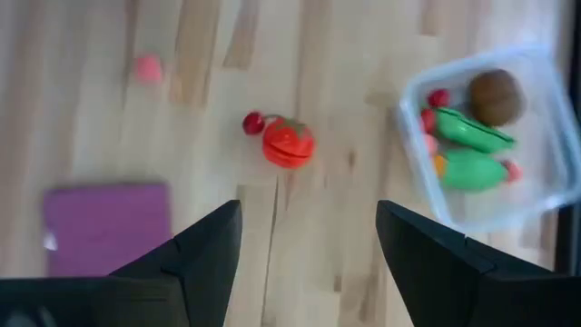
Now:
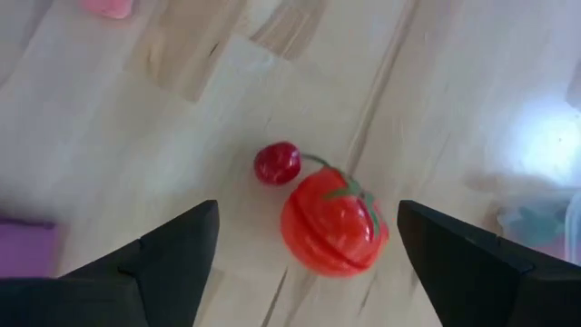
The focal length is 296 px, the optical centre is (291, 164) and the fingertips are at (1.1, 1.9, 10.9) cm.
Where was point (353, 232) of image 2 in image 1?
[295, 143]
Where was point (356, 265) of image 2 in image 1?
[302, 157]
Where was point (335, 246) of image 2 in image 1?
[289, 152]
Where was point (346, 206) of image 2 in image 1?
[288, 132]
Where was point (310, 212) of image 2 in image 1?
[274, 141]
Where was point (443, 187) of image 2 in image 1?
[352, 109]
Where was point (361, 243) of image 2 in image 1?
[301, 146]
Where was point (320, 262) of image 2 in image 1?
[286, 162]
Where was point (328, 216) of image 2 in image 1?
[282, 140]
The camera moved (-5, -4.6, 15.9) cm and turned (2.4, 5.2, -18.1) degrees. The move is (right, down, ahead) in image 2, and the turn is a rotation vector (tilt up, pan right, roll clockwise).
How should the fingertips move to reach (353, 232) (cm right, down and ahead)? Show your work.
In image 1: (295, 143)
Lens distortion: small
Corrected for the turn = (295, 143) rotated by (-2.4, -5.2, 18.1) degrees = (273, 153)
Parallax in x = 273 − 353 = -80 px
Pixels from centre = 273 − 291 = -18 px
Depth = (focal length × move right − pixels from centre × move ahead) / parallax = (296 × (-5) − (-18) × 15.9) / (-80) = (-1480 − (-286.2)) / (-80) = -1193.8 / (-80) = 14.9 cm
Right of the camera = (x − centre x) × depth / focal length = (353 − 291) × 14.9 / 296 = 3.1 cm
Down from the camera = (y − centre y) × depth / focal length = (232 − 164) × 14.9 / 296 = 3.4 cm
From the fingertips = (right, down, depth) − fingertips = (3.1, 3.4, 14.9) − (1.1, 1.9, 10.9) = (2.0, 1.5, 4.0) cm
Between the fingers? no
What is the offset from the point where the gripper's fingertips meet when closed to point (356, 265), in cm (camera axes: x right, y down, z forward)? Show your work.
In image 1: (302, 157)
Lens distortion: small
Corrected for the turn = (302, 157) rotated by (-2.4, -5.2, 18.1) degrees = (275, 169)
Parallax in y = 169 − 265 = -96 px
Pixels from centre = 169 − 164 = 5 px
Depth = (focal length × move down − pixels from centre × move ahead) / parallax = (296 × (-4.6) − 5 × 15.9) / (-96) = (-1361.6 − 79.5) / (-96) = -1441.1 / (-96) = 15.0 cm
Right of the camera = (x − centre x) × depth / focal length = (356 − 291) × 15.0 / 296 = 3.3 cm
Down from the camera = (y − centre y) × depth / focal length = (265 − 164) × 15.0 / 296 = 5.1 cm
From the fingertips = (right, down, depth) − fingertips = (3.3, 5.1, 15.0) − (1.1, 1.9, 10.9) = (2.2, 3.2, 4.1) cm
Between the fingers? no
